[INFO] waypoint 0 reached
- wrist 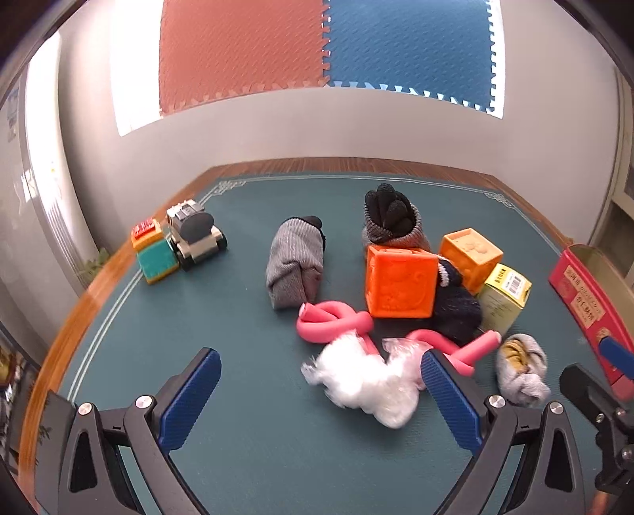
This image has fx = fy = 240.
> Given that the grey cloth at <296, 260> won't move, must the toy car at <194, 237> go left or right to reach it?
Right.
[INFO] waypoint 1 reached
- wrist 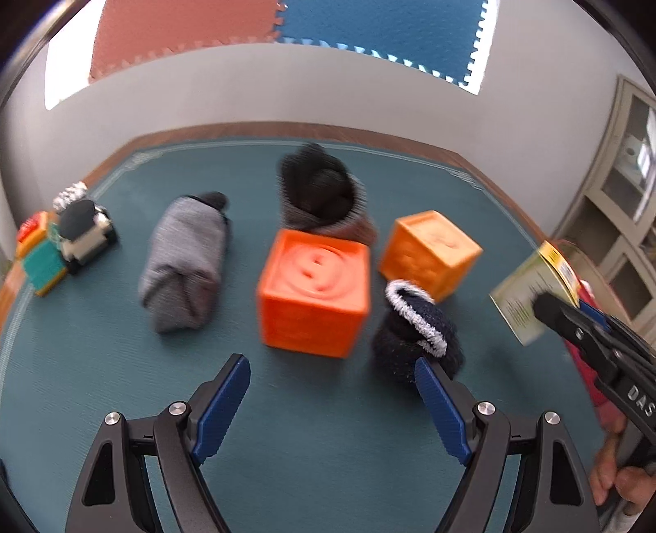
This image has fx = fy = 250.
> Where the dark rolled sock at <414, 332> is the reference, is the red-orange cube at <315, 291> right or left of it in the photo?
Left.
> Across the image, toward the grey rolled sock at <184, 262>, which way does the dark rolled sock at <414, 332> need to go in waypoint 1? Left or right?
Left.
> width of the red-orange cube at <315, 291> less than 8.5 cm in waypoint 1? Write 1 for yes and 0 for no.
1
